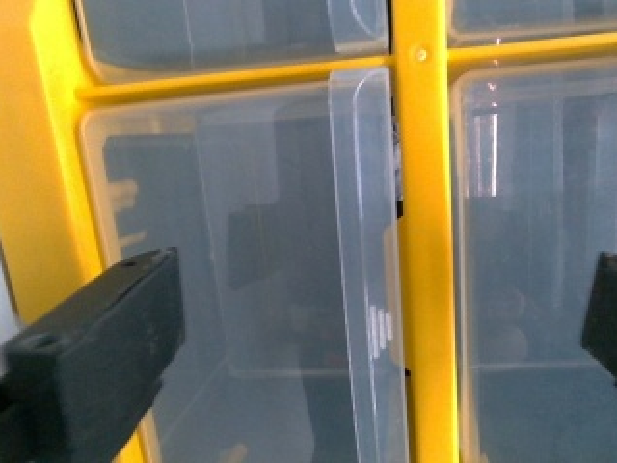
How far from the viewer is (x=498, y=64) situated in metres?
0.099

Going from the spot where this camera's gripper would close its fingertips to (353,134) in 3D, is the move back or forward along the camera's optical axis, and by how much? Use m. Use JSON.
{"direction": "back", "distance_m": 0.020}

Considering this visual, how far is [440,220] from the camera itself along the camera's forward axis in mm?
101

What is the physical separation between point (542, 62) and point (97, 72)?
115 millimetres

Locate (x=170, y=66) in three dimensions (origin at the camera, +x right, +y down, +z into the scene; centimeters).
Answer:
(-3.6, -4.3, 11.2)

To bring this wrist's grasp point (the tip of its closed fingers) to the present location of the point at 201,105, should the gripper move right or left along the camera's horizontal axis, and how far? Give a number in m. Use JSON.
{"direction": "left", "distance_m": 0.044}

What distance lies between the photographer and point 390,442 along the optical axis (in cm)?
10.7

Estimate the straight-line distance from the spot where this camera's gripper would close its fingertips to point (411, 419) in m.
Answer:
0.047

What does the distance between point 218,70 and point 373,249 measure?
60 millimetres

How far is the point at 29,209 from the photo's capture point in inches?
4.44

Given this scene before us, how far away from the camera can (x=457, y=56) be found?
9.7 centimetres

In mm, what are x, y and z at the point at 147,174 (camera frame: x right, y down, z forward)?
(-43, -15, 117)

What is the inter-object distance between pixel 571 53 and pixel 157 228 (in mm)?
116

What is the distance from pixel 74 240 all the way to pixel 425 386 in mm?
100

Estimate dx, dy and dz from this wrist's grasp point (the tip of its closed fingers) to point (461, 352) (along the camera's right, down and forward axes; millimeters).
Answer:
(26, 27, 3)

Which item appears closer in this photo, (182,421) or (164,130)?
(164,130)

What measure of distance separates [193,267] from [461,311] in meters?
0.076

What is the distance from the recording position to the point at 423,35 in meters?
0.095

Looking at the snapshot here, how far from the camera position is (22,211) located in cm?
11.3

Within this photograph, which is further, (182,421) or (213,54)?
(182,421)

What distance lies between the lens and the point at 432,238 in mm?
102

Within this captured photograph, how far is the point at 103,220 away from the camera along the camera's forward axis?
0.115 m

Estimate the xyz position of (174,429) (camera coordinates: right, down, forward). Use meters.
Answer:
(-0.042, 0.062, 0.135)

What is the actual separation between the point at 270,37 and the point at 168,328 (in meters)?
0.072
